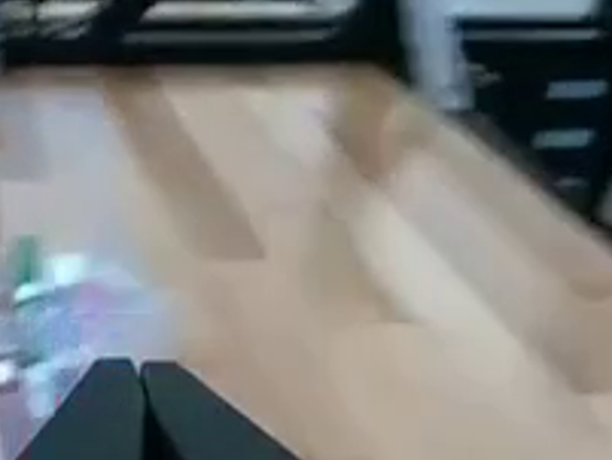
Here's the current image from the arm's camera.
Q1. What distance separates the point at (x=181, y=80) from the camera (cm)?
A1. Roughly 73.0 centimetres from the viewpoint.

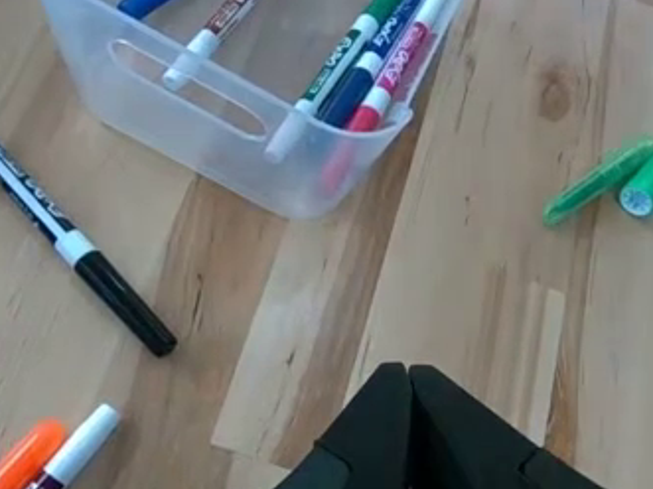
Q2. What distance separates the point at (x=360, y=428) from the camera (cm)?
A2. Roughly 7.8 centimetres from the viewpoint.

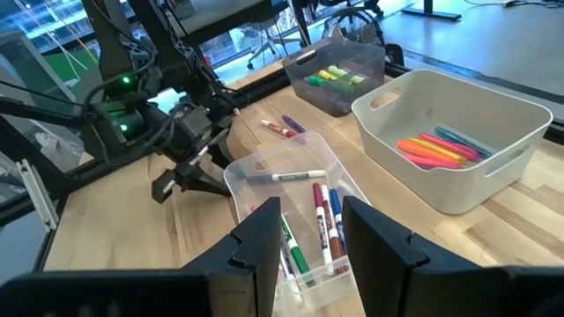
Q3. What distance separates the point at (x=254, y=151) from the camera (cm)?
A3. Roughly 53.9 centimetres from the viewpoint.

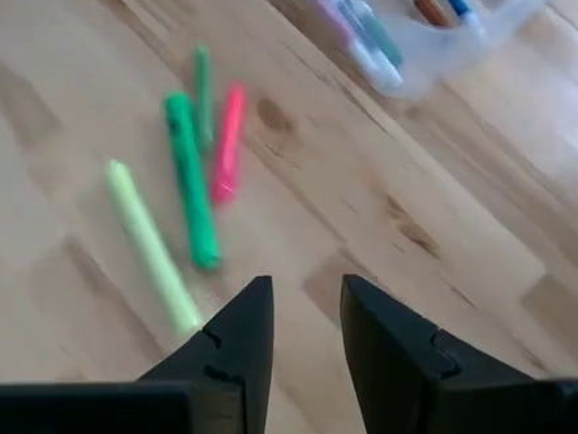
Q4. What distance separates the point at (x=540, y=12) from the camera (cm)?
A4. Roughly 36.0 centimetres from the viewpoint.

